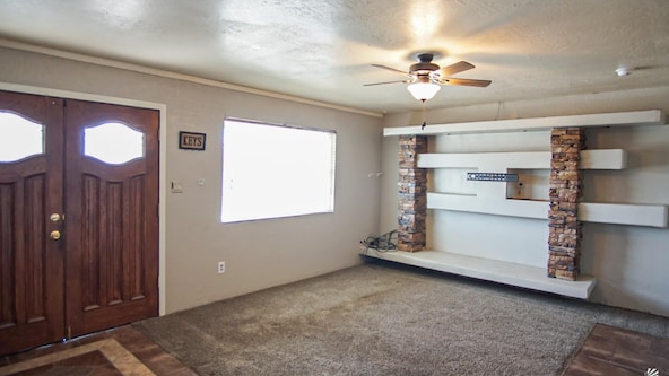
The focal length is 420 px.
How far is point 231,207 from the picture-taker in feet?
15.9

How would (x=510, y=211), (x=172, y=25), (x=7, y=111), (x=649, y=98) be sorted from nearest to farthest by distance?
1. (x=172, y=25)
2. (x=7, y=111)
3. (x=649, y=98)
4. (x=510, y=211)

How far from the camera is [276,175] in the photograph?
5.34 meters

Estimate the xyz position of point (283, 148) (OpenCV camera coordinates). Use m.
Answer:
(-0.67, -0.52, 5.42)

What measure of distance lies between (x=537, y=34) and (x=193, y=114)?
3.29 metres

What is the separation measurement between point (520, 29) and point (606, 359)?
107 inches

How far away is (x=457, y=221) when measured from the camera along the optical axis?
601 cm

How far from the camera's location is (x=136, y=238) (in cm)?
402

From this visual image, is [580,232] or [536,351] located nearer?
[536,351]

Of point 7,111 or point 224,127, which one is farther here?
point 224,127

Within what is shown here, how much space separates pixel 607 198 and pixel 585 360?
2190 millimetres

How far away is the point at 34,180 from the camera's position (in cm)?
344

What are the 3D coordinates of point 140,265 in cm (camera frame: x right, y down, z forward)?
(-188, 76, 407)

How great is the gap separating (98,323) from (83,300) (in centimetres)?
26

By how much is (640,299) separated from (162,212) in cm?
522

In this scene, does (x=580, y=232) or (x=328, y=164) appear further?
(x=328, y=164)

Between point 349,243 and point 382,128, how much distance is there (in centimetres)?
195

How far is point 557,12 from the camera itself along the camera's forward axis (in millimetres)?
2402

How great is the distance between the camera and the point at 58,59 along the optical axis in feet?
11.5

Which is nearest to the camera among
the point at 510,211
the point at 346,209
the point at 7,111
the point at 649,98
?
the point at 7,111

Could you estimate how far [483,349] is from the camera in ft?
11.6

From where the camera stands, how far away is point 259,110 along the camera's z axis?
16.4ft

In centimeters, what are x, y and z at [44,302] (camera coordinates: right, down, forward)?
(-241, 95, 351)
